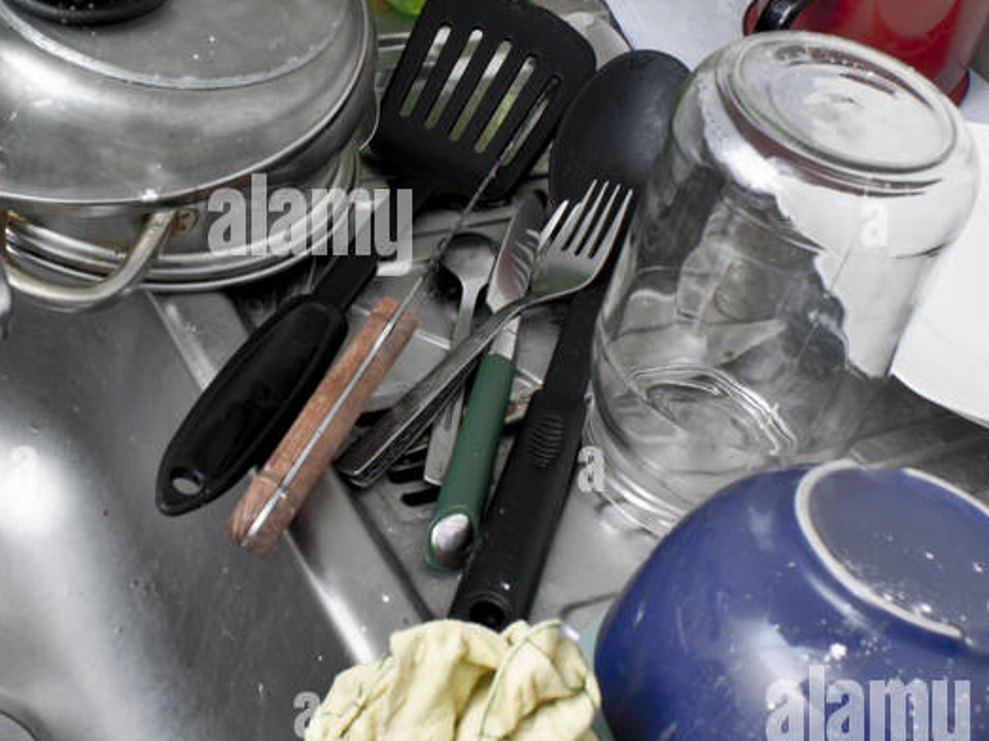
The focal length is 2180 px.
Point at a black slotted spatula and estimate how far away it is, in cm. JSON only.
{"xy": [439, 144], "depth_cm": 82.1}
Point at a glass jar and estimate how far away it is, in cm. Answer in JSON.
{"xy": [768, 267], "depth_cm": 79.1}
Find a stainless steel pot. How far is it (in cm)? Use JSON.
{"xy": [123, 61], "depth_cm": 73.0}
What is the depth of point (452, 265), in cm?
80.9
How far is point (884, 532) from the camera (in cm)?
60.0
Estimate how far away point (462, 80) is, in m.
0.828
